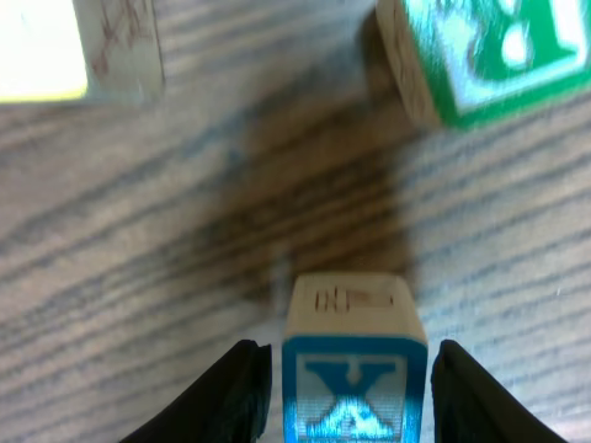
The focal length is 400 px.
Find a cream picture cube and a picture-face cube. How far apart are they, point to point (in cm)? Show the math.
Cream picture cube: at (353, 351), depth ≈ 8.1 cm
Picture-face cube: at (490, 55), depth ≈ 6.3 cm
Gap across the image ≈ 5.7 cm
Depth gap = 8.1 - 6.3 = 1.8 cm
Total distance = √(gap across the image² + depth gap²) = √(5.7² + 1.8²) = 6.0 cm
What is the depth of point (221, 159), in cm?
9.9
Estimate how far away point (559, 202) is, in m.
0.101
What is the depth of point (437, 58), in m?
0.064
